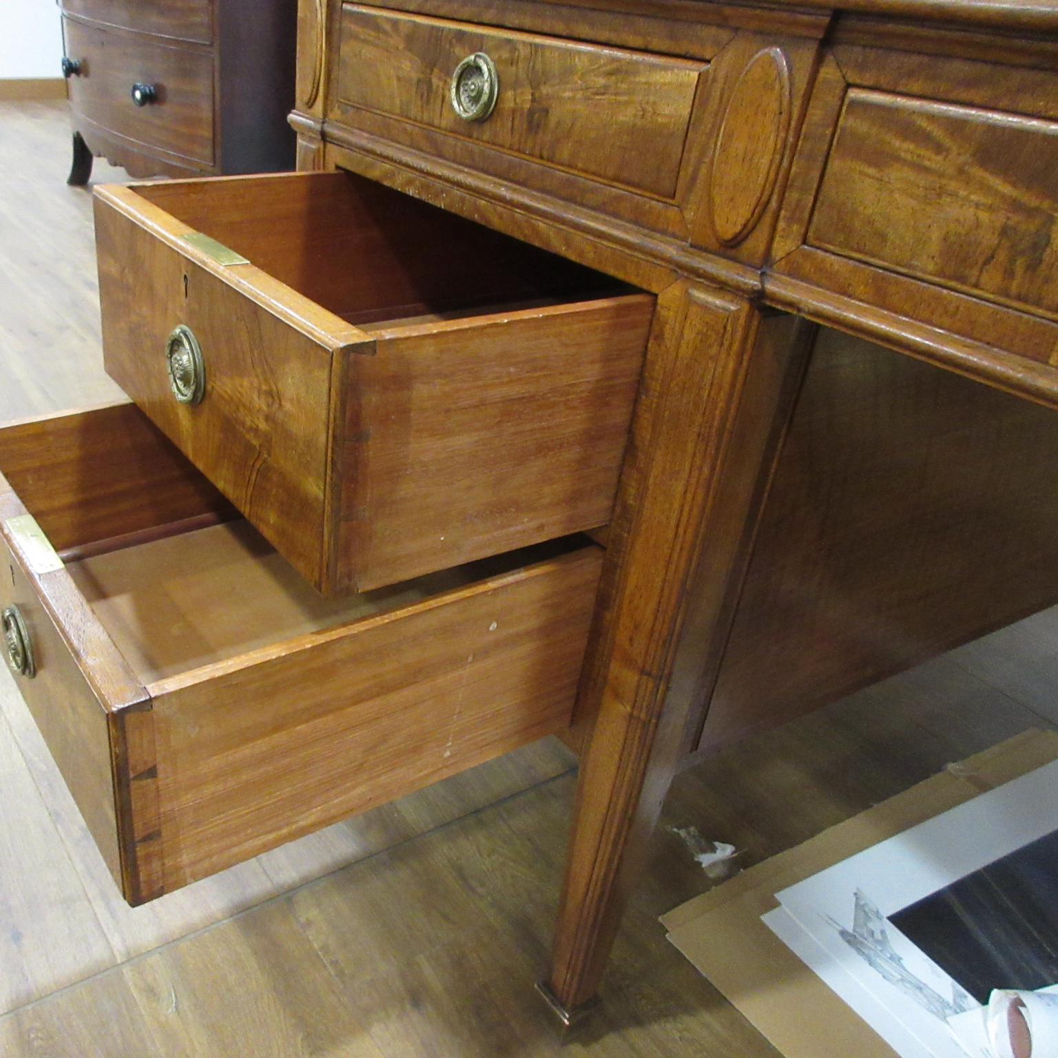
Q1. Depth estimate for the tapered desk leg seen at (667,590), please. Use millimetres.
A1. approximately 930 millimetres

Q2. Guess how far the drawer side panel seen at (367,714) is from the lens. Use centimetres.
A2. approximately 93.9 centimetres

